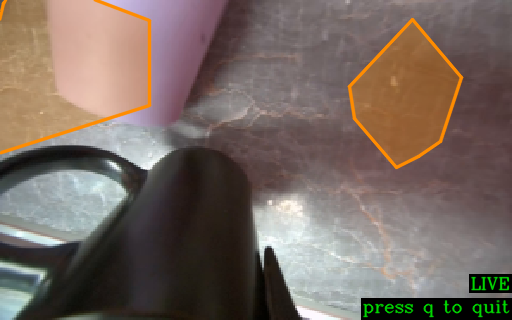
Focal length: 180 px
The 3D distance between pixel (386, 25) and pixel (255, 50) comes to 9.2cm.
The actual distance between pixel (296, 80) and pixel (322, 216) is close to 10.4cm.
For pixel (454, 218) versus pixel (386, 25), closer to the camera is pixel (386, 25).
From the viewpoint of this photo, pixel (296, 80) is 13.4cm away.
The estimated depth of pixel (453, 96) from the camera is 13.1cm.
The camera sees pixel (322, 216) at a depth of 15.0cm.
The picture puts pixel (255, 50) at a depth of 13.2cm.
